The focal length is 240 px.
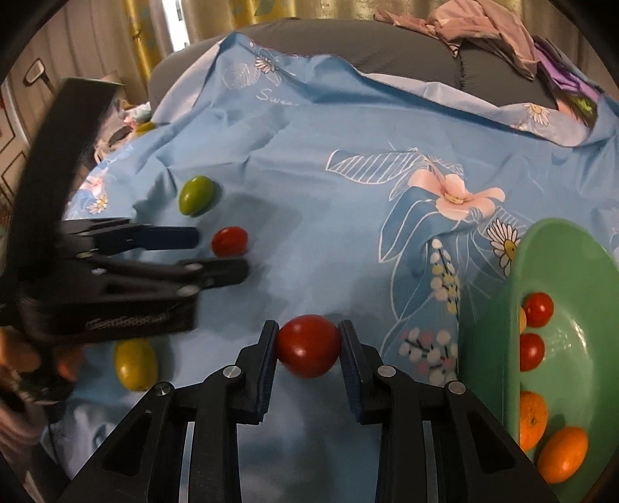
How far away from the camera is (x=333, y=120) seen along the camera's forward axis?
1.042 feet

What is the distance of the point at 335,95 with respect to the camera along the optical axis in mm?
365

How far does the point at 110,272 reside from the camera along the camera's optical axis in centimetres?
8.3

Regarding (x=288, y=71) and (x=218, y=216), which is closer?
(x=218, y=216)

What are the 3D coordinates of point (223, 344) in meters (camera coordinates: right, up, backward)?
(-0.057, -0.053, -0.148)

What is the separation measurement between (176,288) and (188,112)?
0.51m

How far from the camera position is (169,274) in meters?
0.10

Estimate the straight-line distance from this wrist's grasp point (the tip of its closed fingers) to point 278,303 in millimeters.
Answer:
41

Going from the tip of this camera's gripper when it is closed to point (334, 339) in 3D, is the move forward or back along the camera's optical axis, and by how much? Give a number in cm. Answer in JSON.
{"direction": "back", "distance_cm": 2.3}

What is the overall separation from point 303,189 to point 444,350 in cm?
17.6

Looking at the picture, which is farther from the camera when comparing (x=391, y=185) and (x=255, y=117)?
(x=255, y=117)

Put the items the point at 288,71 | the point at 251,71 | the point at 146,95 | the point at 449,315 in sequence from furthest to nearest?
the point at 146,95 → the point at 251,71 → the point at 288,71 → the point at 449,315

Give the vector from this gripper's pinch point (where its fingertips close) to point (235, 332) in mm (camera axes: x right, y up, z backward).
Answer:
(-50, -9, -23)

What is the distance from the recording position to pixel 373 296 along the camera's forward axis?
0.523 feet

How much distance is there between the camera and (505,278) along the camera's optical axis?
151 mm

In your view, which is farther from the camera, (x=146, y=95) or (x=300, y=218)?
(x=146, y=95)

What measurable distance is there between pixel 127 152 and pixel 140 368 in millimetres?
474

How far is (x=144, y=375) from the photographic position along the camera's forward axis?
117 mm

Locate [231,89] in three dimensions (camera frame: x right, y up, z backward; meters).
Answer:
(-0.153, 0.353, -0.363)

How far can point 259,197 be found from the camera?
222 millimetres

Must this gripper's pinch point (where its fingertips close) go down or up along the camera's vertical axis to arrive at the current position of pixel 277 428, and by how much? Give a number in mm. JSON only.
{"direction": "down", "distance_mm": 57}

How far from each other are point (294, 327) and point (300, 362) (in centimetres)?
1.7

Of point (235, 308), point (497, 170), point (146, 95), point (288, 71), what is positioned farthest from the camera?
point (146, 95)

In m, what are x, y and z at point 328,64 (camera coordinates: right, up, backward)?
(0.037, 0.360, -0.314)

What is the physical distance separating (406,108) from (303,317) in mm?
443

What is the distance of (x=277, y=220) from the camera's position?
0.20 m

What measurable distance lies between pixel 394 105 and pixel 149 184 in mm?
431
